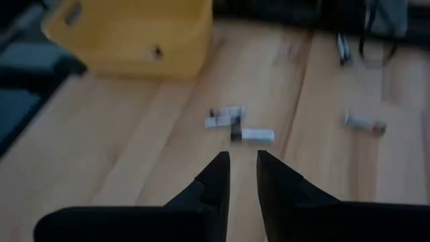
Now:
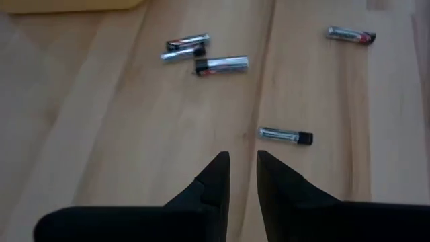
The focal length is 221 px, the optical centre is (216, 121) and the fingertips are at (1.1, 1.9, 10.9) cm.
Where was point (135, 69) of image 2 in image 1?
[183, 128]
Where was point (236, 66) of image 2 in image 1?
[263, 137]
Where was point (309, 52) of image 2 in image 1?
[327, 134]
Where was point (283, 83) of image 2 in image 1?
[302, 157]
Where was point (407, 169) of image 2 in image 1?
out of view
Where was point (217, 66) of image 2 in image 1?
[248, 134]
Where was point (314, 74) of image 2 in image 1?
[329, 153]
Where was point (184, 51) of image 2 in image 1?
[224, 117]
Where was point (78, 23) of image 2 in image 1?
[143, 86]
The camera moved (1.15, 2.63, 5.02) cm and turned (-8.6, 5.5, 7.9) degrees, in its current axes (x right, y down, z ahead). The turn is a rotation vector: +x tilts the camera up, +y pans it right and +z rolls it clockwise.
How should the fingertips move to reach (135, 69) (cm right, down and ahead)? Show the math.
Same point in image 1: (183, 128)
Lens distortion: small
Without the rotation = (183, 128) rotated by (8.6, -5.5, -7.9) degrees = (160, 101)
Disparity in y = 101 − 69 = 32 px
Pixels from centre = 101 − 121 = -20 px
Depth = (focal length × move down − pixels from centre × move ahead) / disparity = (221 × 2.63 − (-20) × 5.02) / 32 = (581.23 − (-100.4)) / 32 = 681.63 / 32 = 21.3 cm
Right of the camera = (x − centre x) × depth / focal length = (135 − 216) × 21.3 / 221 = -7.8 cm
Down from the camera = (y − centre y) × depth / focal length = (69 − 121) × 21.3 / 221 = -5.0 cm
Offset = (right, down, depth) − fingertips = (-7.8, -5.0, 21.3) − (1.1, 1.9, 10.9) = (-8.9, -6.9, 10.4) cm
Between the fingers? no
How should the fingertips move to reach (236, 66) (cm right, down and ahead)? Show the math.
Same point in image 1: (263, 137)
Lens distortion: small
Without the rotation = (263, 137) rotated by (8.6, -5.5, -7.9) degrees = (241, 99)
Disparity in y = 99 − 66 = 33 px
Pixels from centre = 99 − 121 = -22 px
Depth = (focal length × move down − pixels from centre × move ahead) / disparity = (221 × 2.63 − (-22) × 5.02) / 33 = (581.23 − (-110.44)) / 33 = 691.67 / 33 = 21.0 cm
Right of the camera = (x − centre x) × depth / focal length = (236 − 216) × 21.0 / 221 = 1.9 cm
Down from the camera = (y − centre y) × depth / focal length = (66 − 121) × 21.0 / 221 = -5.2 cm
Offset = (right, down, depth) − fingertips = (1.9, -5.2, 21.0) − (1.1, 1.9, 10.9) = (0.8, -7.1, 10.1) cm
Between the fingers? no
